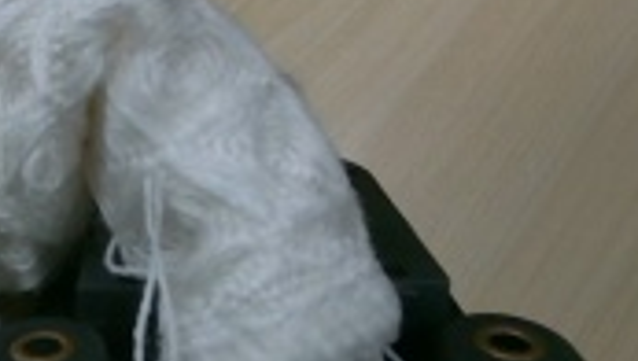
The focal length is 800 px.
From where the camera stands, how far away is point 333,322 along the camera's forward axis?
7.2cm

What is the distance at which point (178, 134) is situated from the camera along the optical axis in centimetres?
7.8

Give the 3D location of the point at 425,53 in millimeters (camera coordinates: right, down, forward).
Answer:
(36, -44, 289)

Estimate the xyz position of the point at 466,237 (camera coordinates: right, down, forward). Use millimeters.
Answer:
(43, 17, 254)

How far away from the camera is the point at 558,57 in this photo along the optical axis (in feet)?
0.949

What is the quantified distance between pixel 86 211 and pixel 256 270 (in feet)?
0.081

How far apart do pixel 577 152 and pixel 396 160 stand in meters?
0.055

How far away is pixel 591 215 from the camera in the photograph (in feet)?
0.851

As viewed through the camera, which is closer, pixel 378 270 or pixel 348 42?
pixel 378 270

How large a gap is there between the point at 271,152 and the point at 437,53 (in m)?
0.219

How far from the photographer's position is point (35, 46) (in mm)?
77

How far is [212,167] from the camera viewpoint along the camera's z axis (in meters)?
0.077

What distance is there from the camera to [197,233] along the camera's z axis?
75mm

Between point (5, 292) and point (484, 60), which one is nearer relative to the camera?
point (5, 292)

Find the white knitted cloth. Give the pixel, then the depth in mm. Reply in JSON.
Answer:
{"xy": [193, 200], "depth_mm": 76}

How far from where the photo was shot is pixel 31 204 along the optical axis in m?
0.082

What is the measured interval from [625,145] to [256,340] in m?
0.226

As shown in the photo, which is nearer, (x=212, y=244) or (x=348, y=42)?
(x=212, y=244)
